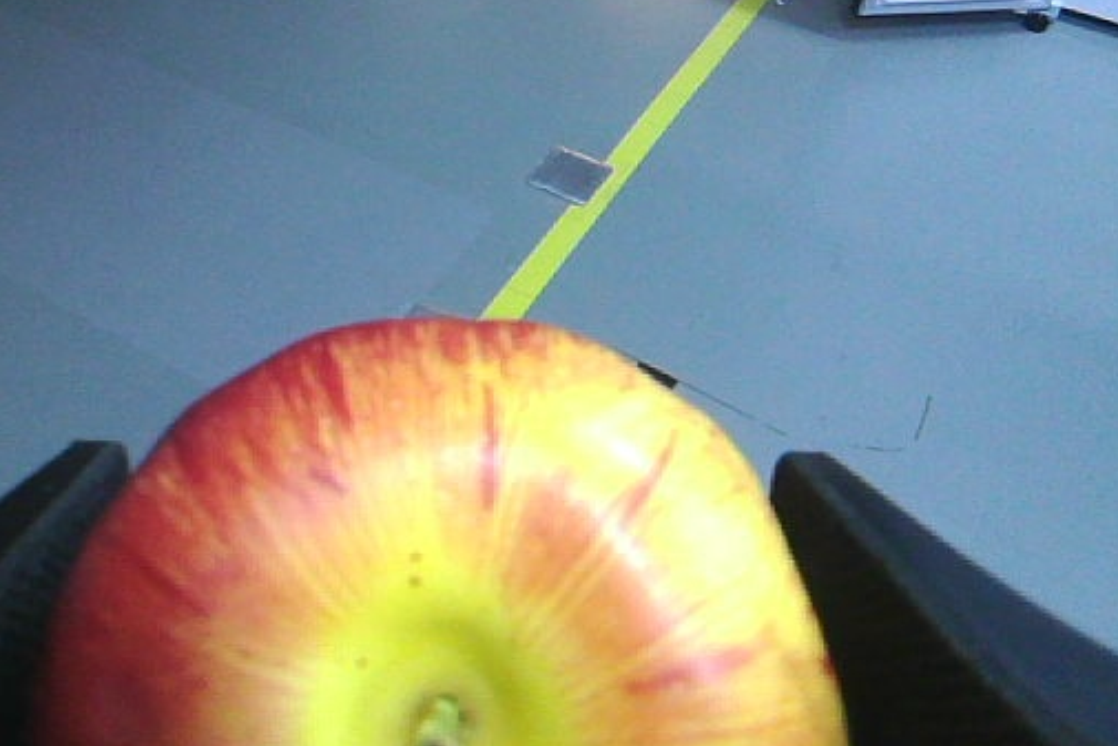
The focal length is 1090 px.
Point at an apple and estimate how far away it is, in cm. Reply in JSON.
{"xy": [441, 570], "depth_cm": 8.9}
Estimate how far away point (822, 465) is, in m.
0.117
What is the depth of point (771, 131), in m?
1.980
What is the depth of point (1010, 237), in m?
1.784
